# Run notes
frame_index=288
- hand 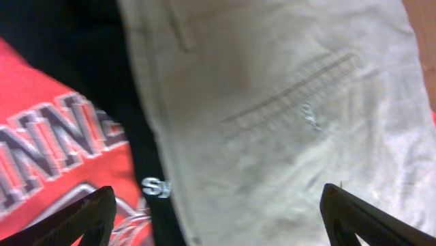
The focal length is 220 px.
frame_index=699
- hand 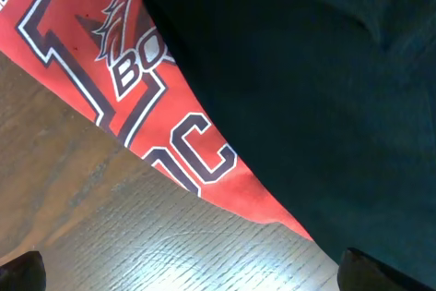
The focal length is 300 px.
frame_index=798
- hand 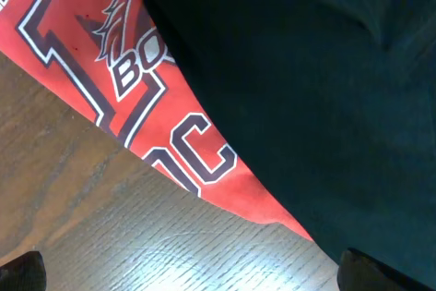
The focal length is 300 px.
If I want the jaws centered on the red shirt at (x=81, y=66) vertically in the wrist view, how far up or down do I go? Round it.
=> Up by 0.05 m
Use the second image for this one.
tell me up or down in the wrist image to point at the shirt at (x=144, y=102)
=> Up
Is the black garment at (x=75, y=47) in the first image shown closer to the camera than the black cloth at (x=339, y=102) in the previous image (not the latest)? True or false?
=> True
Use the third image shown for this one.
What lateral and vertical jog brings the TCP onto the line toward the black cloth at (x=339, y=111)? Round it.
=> Right by 0.10 m, up by 0.02 m
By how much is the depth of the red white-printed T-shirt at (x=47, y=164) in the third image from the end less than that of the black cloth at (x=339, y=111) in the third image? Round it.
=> 0.07 m
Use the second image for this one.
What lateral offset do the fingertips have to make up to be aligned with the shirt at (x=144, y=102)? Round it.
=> Left by 0.03 m
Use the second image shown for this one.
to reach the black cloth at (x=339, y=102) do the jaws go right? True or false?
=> True
